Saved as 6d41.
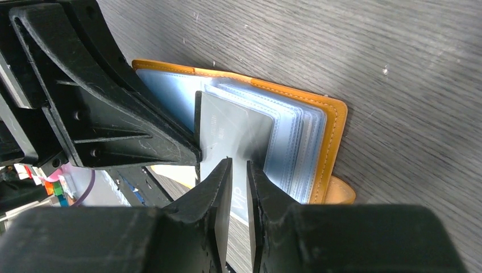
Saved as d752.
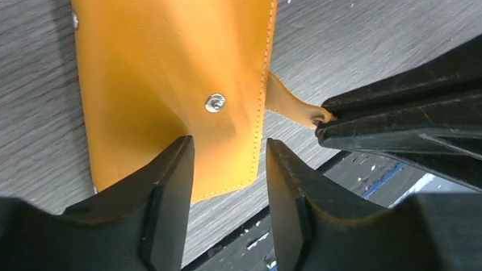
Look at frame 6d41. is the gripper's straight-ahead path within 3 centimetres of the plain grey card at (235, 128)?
Yes.
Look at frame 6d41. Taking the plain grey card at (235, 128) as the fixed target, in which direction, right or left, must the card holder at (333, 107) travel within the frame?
Left.
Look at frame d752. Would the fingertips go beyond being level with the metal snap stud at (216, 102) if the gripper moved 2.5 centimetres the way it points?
Yes.
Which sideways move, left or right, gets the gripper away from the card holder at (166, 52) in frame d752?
Right.
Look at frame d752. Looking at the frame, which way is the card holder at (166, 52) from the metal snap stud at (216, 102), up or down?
Up.
